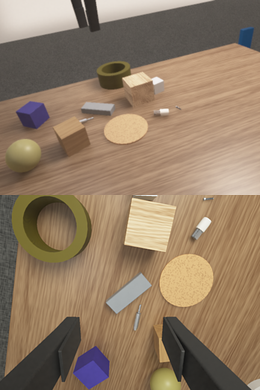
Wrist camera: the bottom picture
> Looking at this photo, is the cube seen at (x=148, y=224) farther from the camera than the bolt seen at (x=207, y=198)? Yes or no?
no
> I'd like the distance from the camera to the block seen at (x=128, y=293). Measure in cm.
32.5 cm
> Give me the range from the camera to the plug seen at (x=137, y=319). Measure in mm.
349 mm
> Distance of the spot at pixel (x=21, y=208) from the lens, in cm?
24.4 cm
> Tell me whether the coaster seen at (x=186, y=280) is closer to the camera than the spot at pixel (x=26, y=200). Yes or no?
no
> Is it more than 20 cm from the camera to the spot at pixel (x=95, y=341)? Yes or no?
yes
